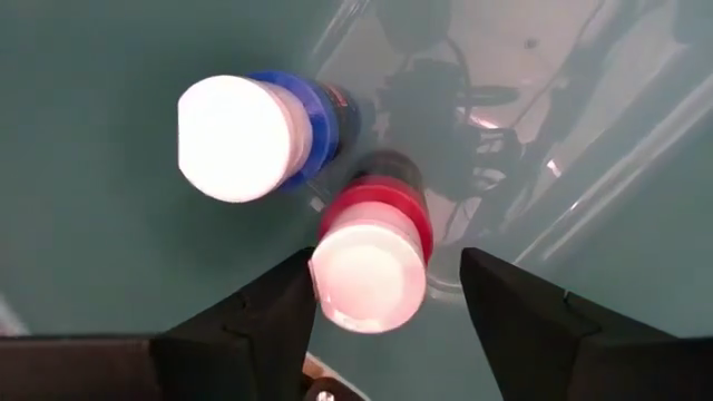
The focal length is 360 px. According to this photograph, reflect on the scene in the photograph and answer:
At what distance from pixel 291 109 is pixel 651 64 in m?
0.159

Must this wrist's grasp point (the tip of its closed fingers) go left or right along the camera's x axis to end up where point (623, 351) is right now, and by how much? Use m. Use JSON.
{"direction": "right", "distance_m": 0.026}

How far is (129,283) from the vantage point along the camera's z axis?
8.19 inches

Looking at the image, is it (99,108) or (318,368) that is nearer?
(99,108)

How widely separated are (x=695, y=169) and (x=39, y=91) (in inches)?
12.47

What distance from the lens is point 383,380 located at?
0.682 feet

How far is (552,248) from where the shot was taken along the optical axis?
17.6cm

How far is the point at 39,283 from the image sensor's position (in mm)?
215

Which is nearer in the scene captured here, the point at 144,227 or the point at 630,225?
the point at 630,225

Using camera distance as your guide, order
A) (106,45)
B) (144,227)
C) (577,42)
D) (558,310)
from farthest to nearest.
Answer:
(144,227), (106,45), (577,42), (558,310)

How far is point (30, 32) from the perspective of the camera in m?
0.174

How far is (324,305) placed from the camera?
0.092 m

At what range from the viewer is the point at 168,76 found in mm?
173

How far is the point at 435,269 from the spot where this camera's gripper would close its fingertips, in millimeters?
83

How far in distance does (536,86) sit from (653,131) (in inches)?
2.20

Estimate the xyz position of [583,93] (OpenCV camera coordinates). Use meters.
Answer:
(0.097, -0.048, 0.155)

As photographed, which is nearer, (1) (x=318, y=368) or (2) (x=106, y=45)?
(2) (x=106, y=45)

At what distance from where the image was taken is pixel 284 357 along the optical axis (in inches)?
3.00

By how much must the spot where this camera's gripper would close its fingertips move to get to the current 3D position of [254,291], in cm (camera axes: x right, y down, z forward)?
(-3.2, 0.0, -3.3)

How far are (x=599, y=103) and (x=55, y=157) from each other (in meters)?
0.271

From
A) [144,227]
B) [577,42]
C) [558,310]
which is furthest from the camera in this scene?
[144,227]

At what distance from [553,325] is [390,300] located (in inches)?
1.44

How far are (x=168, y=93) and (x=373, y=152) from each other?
4.11 inches

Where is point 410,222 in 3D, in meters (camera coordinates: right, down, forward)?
(0.014, 0.005, 0.098)

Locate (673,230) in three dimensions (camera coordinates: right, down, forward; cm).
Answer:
(14.8, 1.3, 16.8)

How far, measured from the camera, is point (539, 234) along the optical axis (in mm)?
175

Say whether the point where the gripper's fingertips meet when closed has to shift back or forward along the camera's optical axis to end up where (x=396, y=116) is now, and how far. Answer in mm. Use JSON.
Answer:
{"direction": "forward", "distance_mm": 57}
